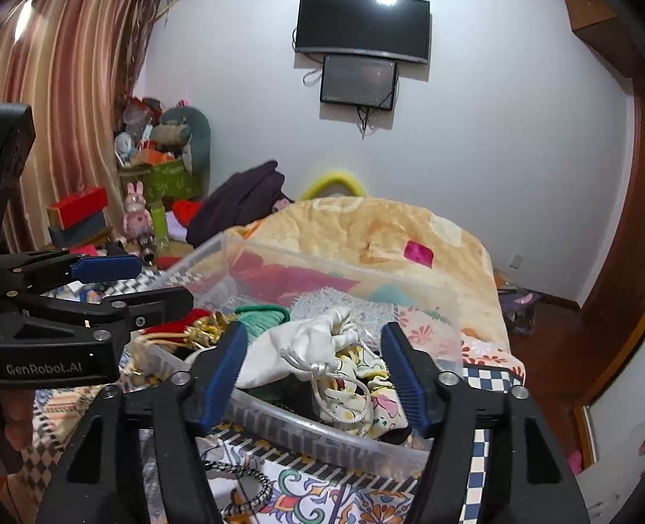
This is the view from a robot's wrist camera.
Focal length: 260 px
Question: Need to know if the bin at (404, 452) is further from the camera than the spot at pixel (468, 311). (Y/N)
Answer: N

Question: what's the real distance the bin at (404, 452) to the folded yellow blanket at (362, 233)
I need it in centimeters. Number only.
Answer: 65.0

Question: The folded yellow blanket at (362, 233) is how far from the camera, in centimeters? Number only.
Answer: 72.4

